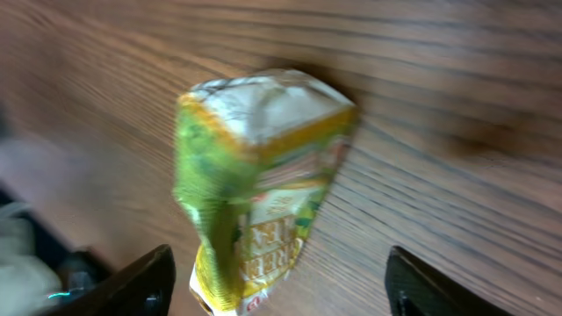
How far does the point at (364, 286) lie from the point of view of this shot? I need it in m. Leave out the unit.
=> 0.159
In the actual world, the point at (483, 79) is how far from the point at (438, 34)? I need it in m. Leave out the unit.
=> 0.021
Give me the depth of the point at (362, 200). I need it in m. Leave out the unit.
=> 0.137
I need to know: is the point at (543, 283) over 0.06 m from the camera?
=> Yes
